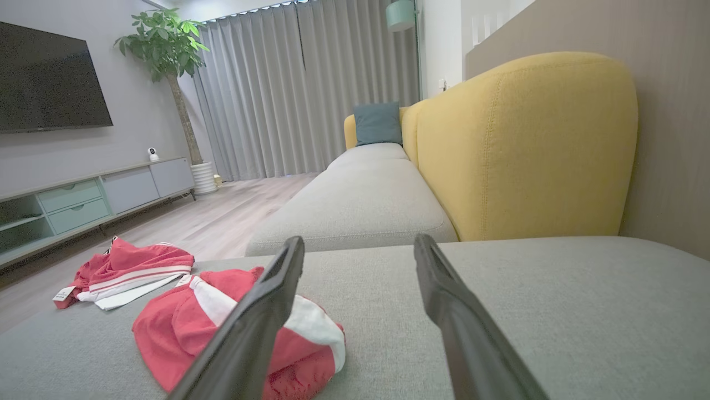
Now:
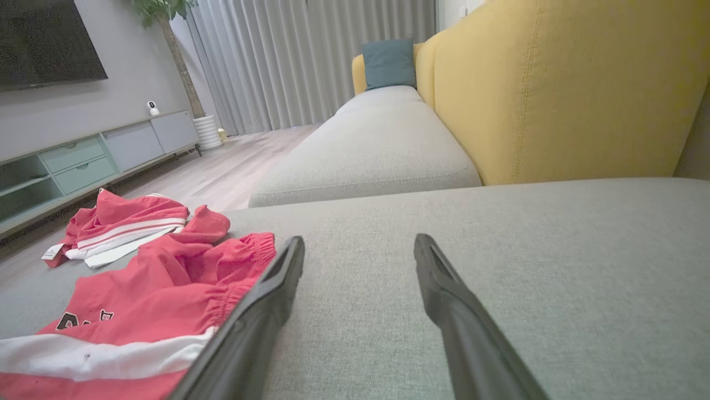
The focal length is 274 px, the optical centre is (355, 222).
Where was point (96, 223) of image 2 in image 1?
[109, 268]
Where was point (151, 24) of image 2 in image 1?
[160, 79]
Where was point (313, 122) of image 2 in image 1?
[306, 171]
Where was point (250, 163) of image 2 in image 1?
[243, 209]
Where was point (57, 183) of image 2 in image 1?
[50, 223]
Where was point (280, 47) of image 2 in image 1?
[278, 104]
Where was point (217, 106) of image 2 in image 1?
[214, 154]
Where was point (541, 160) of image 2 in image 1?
[504, 220]
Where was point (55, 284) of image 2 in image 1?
[68, 325]
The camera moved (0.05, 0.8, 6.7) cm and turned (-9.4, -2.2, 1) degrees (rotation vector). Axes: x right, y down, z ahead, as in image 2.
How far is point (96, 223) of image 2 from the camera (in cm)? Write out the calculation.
In image 1: (109, 268)
Lens distortion: too large to triangulate
Depth ~ 42.5 cm
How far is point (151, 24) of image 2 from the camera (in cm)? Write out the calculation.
In image 1: (160, 79)
Lens distortion: too large to triangulate
Depth ~ 269.1 cm
